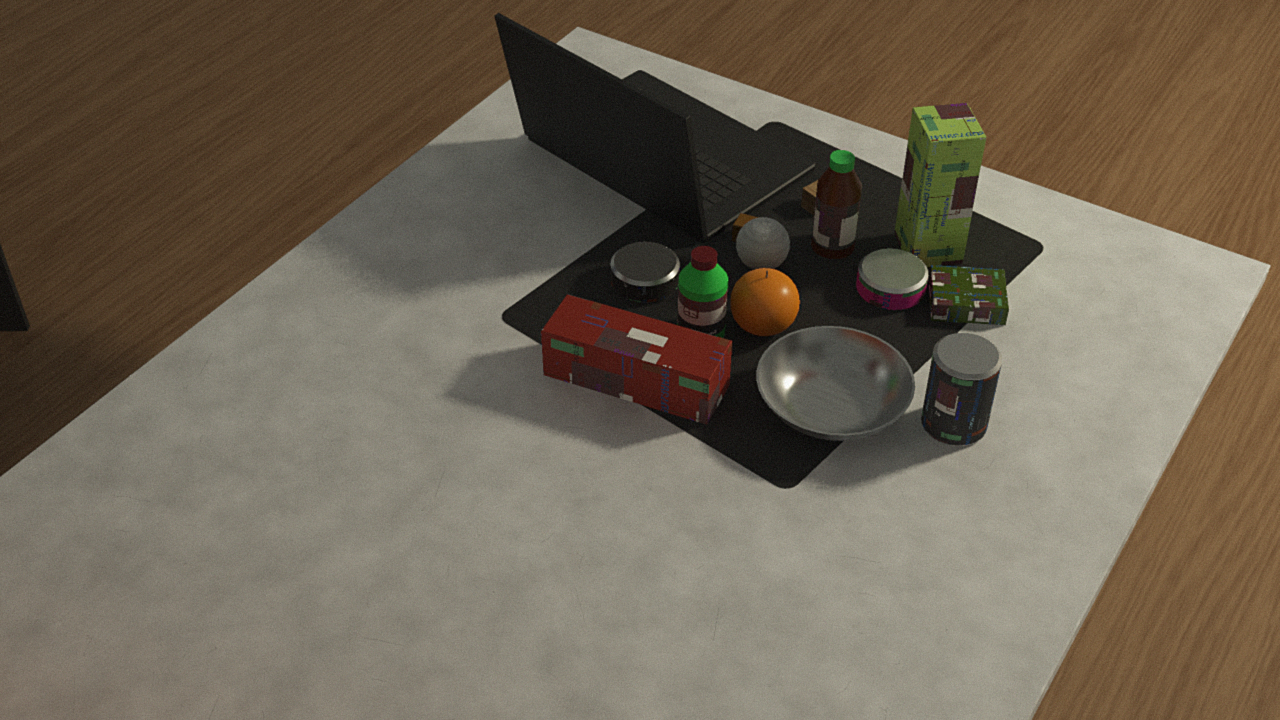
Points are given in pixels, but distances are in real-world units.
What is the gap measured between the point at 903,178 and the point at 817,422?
0.376 metres

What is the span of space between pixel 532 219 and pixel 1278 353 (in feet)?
5.032

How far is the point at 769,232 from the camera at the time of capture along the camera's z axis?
188.3 centimetres

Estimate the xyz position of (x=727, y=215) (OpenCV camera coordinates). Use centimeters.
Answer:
(11.4, -18.7, 199.1)

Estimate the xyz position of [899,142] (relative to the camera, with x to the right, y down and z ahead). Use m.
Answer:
(0.361, -0.302, 2.133)

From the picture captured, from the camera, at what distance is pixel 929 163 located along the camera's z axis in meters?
1.819

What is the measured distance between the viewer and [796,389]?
176.4 centimetres

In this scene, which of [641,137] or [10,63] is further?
[10,63]

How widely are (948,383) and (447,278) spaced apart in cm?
64.4

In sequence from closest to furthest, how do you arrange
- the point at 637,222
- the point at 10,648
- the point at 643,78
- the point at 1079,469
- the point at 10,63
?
1. the point at 10,648
2. the point at 1079,469
3. the point at 637,222
4. the point at 643,78
5. the point at 10,63

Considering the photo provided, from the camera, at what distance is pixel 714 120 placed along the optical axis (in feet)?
7.051

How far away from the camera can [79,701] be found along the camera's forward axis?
4.786 ft

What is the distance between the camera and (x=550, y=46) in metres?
1.917

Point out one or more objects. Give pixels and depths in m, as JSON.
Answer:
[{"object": "ball", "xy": [763, 243], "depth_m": 1.880}]

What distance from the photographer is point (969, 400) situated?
1653 mm

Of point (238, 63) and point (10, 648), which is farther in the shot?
point (238, 63)

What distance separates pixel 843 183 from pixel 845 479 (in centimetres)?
40.3

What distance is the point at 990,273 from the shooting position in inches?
74.13
